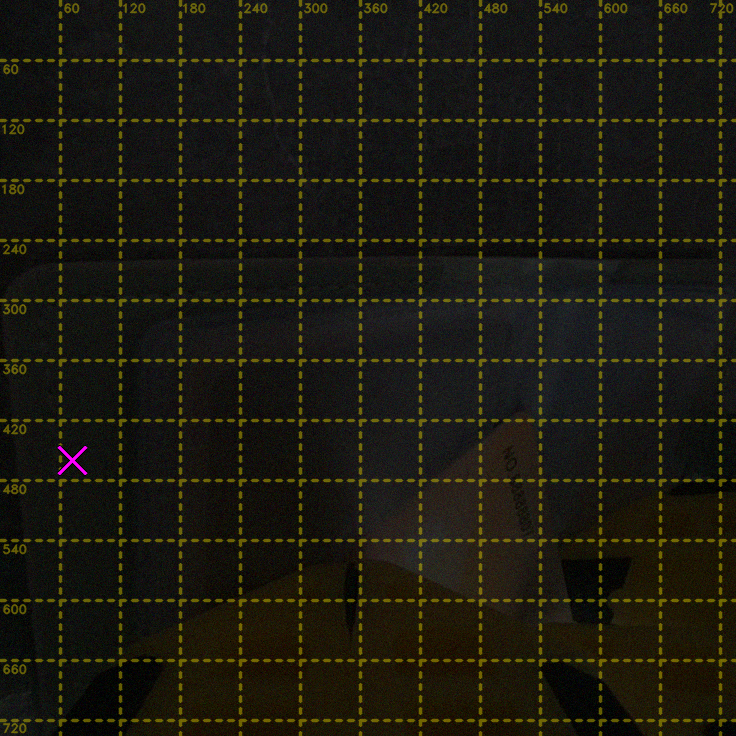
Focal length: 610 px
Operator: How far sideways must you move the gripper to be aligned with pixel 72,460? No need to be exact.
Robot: 3 centimetres to the left
